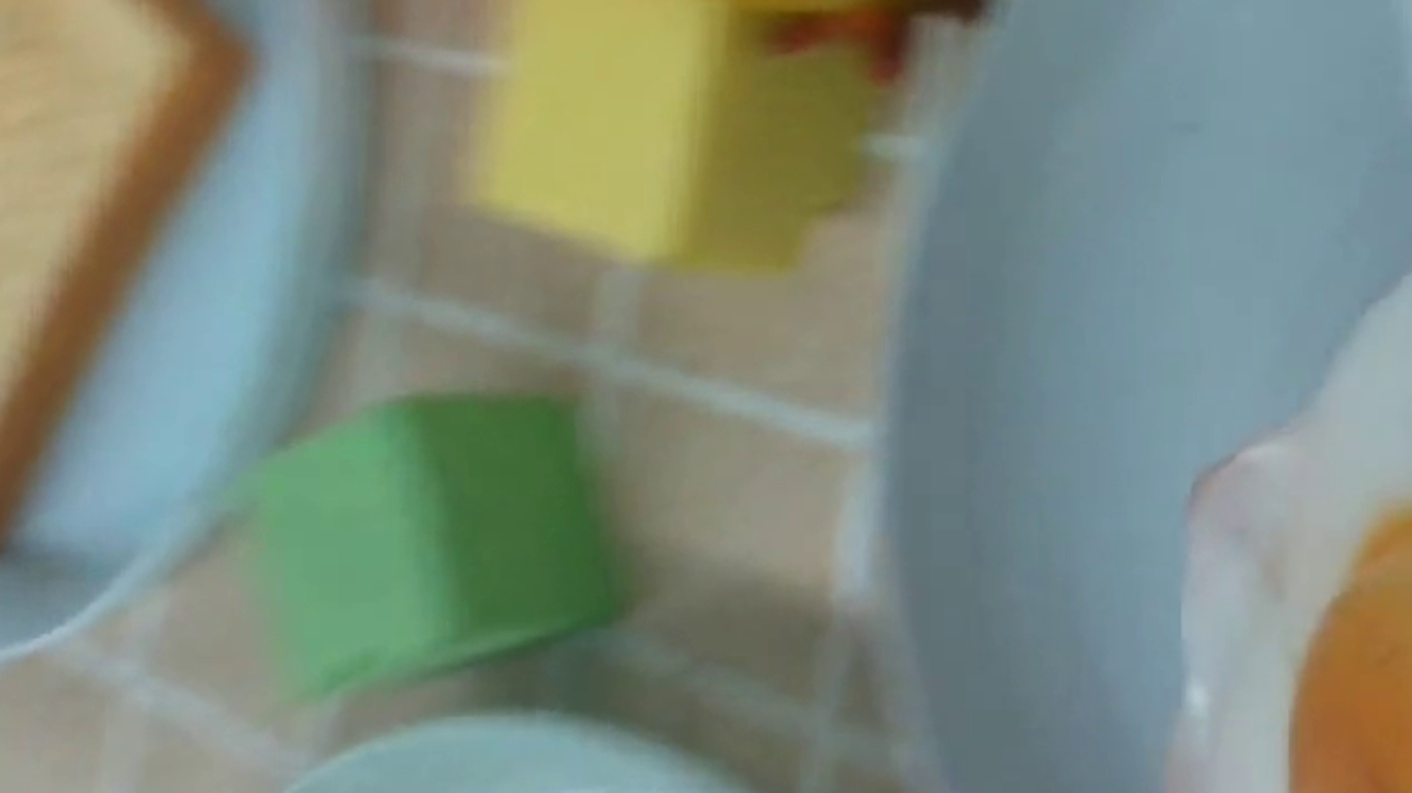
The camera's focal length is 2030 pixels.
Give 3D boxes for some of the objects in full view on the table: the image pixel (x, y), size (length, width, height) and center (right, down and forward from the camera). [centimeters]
green block: [402, 538]; [3.7, 3.6, 3.6]; [-3.7, 2.1, 30.5] cm

